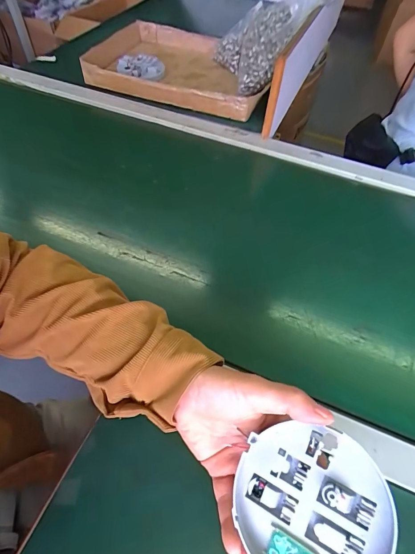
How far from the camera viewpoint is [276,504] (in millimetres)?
243

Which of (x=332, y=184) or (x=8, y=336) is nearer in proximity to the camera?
(x=8, y=336)

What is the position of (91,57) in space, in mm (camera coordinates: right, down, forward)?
(-231, -435, 653)

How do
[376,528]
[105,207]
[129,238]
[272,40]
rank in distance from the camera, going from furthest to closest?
[129,238] → [105,207] → [272,40] → [376,528]

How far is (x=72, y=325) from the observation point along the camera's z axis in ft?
0.99

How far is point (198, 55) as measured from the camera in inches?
30.65

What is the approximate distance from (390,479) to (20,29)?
1.99 m

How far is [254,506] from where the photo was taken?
24.5 cm

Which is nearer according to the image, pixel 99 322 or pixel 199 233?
pixel 99 322

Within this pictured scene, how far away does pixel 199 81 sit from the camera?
28.09 inches

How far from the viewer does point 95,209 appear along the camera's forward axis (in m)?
0.94

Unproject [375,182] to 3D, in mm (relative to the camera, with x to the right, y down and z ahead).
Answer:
(288, -162, 565)

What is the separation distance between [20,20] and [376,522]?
1.98 m

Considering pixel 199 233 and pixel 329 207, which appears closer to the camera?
pixel 329 207

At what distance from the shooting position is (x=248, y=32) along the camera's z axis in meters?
0.71

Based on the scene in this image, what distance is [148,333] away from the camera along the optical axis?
0.31 m

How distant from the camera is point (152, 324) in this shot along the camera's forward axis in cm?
31.6

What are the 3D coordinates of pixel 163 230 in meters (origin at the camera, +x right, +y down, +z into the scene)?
(-0.137, -0.144, 1.019)

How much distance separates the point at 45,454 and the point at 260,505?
308 millimetres

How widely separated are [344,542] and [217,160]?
0.63m

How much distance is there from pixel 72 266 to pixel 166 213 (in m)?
0.64

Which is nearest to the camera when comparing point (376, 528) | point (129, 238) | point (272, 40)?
point (376, 528)

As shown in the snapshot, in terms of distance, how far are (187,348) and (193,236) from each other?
74.3 cm
